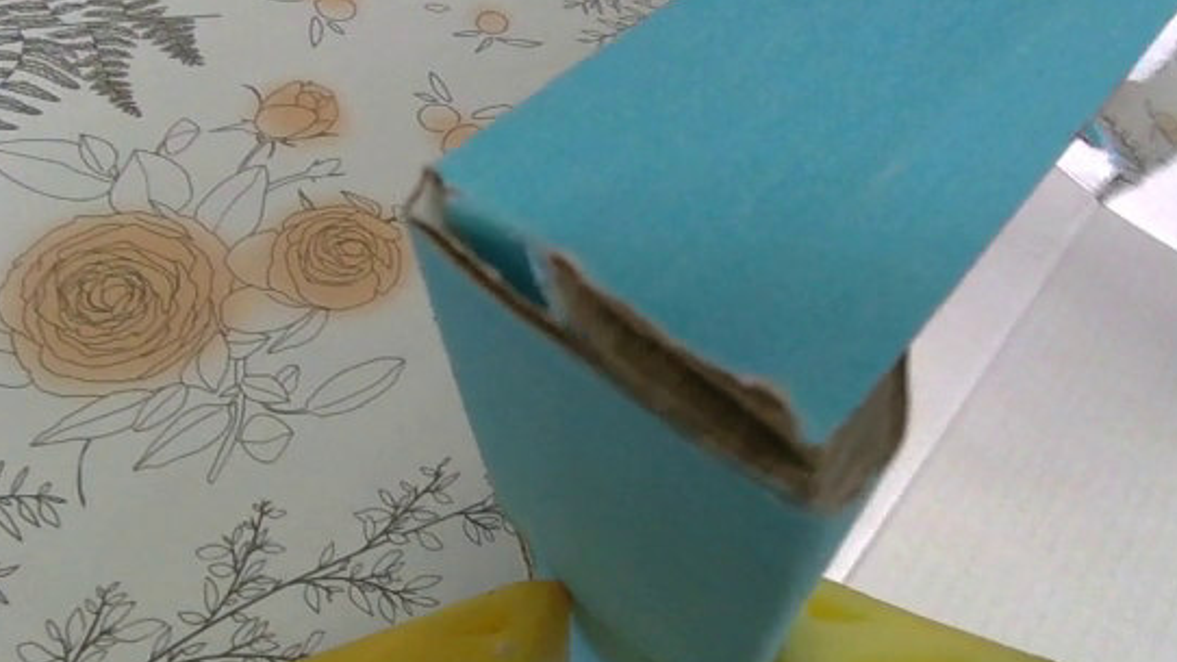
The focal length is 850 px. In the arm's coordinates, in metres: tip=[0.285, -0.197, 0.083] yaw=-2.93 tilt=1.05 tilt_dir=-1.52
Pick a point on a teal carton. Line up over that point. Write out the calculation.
Teal carton: at (689, 259)
Going straight down, the gripper lands at: (657, 614)
Gap right in the picture: about -0.012 m, after correcting for the viewing angle (in raw pixels, the point is right of the landing spot)
Gap up in the picture: about 0.009 m
Picture right, in the arm's axes = (cos(yaw), sin(yaw)) = (cos(-2.93), sin(-2.93)) = (-0.978, -0.210)
Picture up, in the arm's axes = (-sin(yaw), cos(yaw)) = (0.210, -0.978)
Move = gap right * picture right + gap up * picture up = -0.012 * (-0.978, -0.210) + 0.009 * (0.210, -0.978) = (0.014, -0.006) m
Target = tip + move = (0.285, -0.197) + (0.014, -0.006) = (0.299, -0.203) m
Length of the move = sqrt(0.014^2 + (-0.006)^2) = 0.015 m
Lined up before moving (within 0.02 m)? 0.015 < 0.02, so yes
